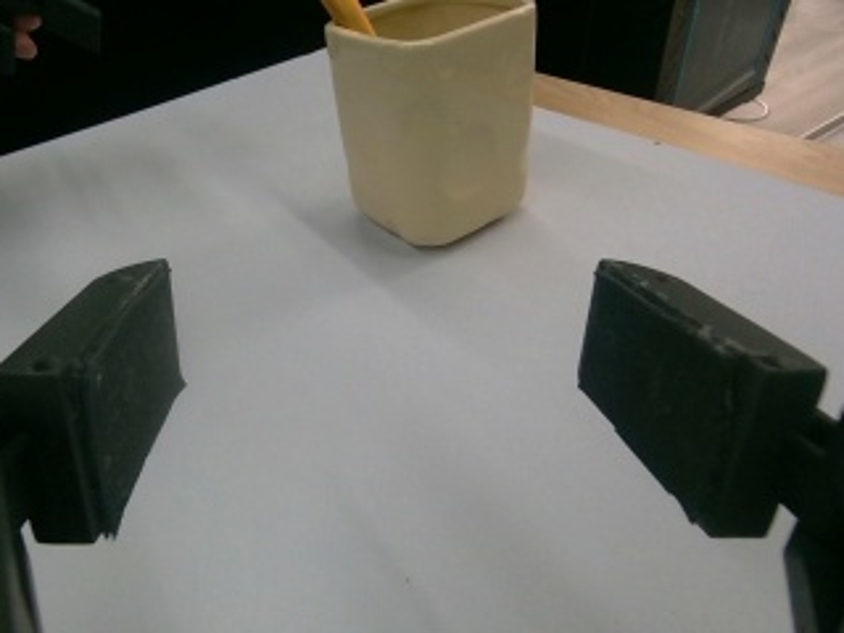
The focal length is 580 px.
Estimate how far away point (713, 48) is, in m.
1.56
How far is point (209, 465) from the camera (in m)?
0.23
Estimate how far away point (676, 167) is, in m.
0.35
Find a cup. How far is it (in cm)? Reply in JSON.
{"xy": [439, 120], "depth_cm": 26.4}
